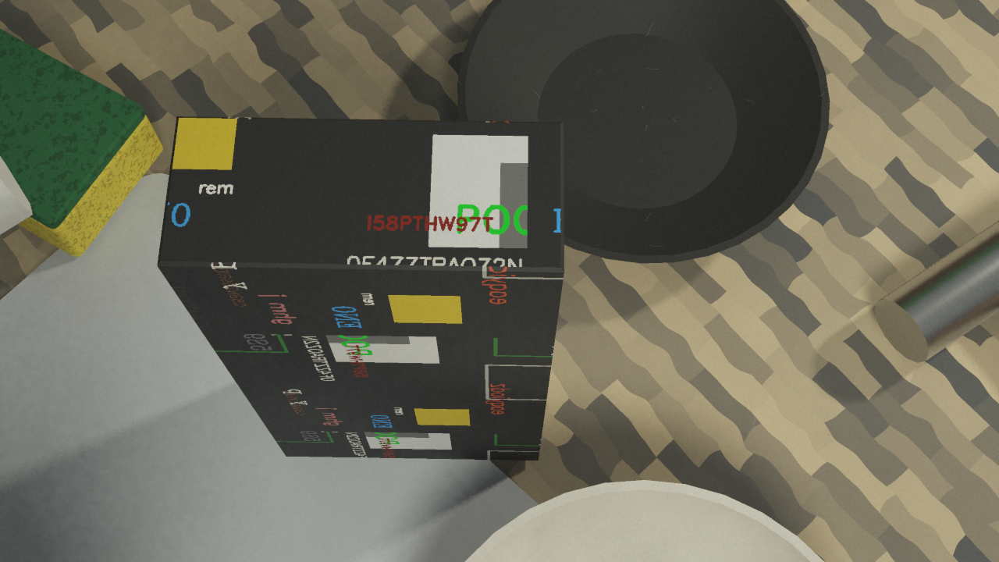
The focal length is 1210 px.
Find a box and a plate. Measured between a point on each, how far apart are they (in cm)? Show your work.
Box: at (375, 277), depth ≈ 27.0 cm
Plate: at (658, 114), depth ≈ 48.0 cm
Difference in the image plane ≈ 11.2 cm
Depth difference = 48.0 − 27.0 = 21.0 cm
Straight-line distance = √(difference in the image plane² + depth difference²) = √(11.2² + 21.0²) = 23.8 cm
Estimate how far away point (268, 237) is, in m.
0.268
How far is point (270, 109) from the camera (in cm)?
48.5
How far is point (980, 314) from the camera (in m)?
0.432
